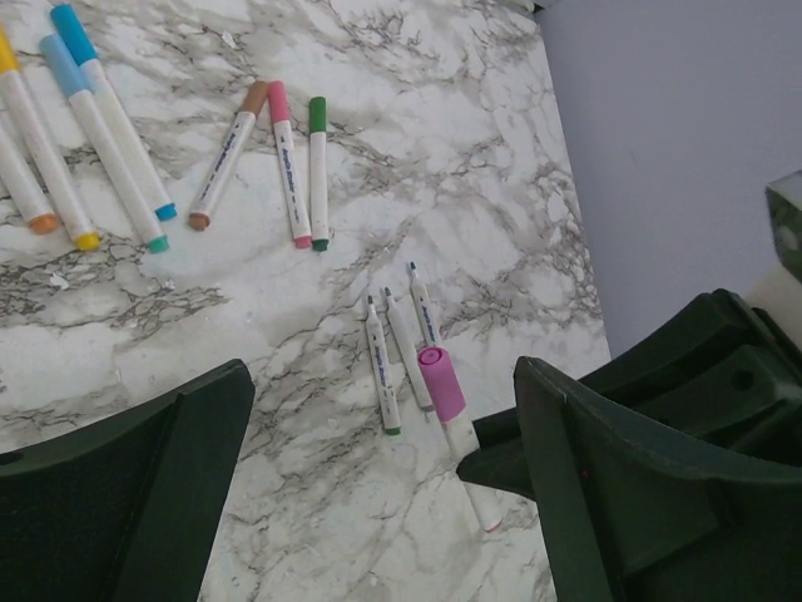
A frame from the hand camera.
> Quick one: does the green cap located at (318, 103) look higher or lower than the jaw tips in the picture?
higher
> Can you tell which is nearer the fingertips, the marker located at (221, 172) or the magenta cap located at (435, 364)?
the magenta cap
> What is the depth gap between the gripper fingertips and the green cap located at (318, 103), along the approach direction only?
11.2 inches
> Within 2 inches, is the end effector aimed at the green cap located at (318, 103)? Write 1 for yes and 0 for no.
0
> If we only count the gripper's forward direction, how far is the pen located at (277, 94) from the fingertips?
10.4 inches
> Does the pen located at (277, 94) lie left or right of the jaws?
left
